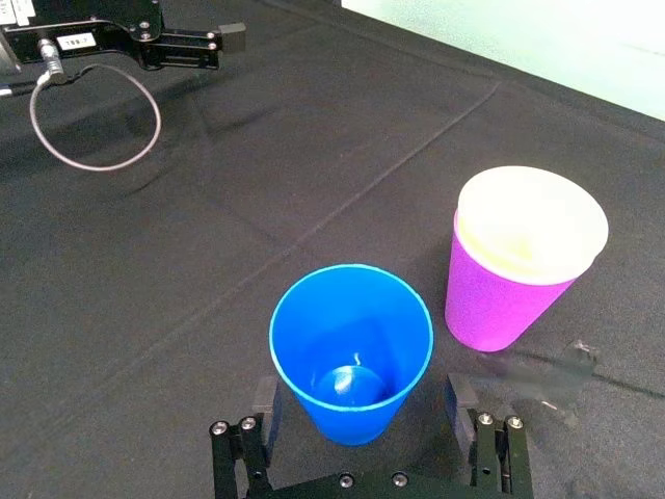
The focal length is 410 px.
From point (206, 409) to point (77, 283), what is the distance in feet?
0.46

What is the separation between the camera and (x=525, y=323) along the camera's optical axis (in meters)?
0.21

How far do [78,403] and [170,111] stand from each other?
29.9cm

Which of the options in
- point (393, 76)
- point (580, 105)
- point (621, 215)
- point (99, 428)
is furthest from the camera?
point (393, 76)

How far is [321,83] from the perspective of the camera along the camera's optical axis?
44.3 cm

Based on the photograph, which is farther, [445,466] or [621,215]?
[621,215]

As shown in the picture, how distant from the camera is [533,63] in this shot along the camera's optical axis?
69.1cm

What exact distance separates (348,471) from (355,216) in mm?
177

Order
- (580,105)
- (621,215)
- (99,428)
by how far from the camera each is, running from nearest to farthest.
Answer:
(99,428) → (621,215) → (580,105)

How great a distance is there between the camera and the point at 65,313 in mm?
266

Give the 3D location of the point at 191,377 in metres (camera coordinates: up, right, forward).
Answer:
(-0.071, -0.084, 0.236)

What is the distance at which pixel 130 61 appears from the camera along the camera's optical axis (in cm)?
48.6

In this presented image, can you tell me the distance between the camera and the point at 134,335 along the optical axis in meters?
0.26

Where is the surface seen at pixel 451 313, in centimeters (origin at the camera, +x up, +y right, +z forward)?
(-3.3, 6.6, 23.6)

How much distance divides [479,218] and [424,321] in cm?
5.5

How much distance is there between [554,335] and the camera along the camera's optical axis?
9.70 inches

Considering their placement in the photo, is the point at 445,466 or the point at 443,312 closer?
the point at 445,466

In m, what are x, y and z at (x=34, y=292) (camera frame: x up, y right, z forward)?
(-0.025, -0.206, 0.277)

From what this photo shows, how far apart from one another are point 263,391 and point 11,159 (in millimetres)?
368

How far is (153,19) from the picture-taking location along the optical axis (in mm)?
274

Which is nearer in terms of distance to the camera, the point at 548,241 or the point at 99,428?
the point at 548,241

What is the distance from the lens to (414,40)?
0.50 m

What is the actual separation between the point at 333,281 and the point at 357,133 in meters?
0.24
